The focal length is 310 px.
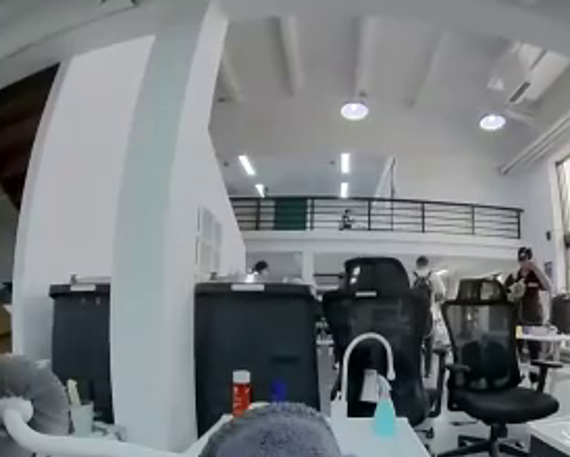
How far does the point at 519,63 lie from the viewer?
438.4 centimetres

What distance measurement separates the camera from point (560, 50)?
139.0 centimetres

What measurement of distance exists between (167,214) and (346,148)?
221.82 inches

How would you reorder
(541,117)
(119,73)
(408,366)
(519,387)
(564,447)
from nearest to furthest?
(564,447), (408,366), (519,387), (119,73), (541,117)

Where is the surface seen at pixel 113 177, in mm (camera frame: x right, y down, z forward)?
(-1146, -373, 2102)

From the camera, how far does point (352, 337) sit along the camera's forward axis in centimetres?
132.0

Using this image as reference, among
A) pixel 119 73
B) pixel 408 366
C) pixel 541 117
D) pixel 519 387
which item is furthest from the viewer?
pixel 541 117

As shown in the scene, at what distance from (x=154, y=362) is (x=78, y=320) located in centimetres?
57.6

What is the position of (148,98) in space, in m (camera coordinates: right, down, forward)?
(-0.526, -0.511, 1.219)

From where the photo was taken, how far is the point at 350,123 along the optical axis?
642.0 centimetres

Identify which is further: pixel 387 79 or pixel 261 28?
pixel 387 79

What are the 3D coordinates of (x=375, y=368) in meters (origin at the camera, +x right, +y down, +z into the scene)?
(0.397, 0.621, 1.264)

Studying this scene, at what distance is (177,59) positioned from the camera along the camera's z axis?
125.1cm

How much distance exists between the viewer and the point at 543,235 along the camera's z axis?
16.876 ft

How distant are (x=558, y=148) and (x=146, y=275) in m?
7.343

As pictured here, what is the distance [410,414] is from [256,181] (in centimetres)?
575.2

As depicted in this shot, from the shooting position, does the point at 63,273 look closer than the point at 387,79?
Yes

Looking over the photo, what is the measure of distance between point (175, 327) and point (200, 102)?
905mm

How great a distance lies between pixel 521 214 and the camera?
574.2 cm

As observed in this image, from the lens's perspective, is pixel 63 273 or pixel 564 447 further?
pixel 63 273

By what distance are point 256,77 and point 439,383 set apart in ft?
21.526

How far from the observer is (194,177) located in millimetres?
1300

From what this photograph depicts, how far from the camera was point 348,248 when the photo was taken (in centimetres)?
575.5
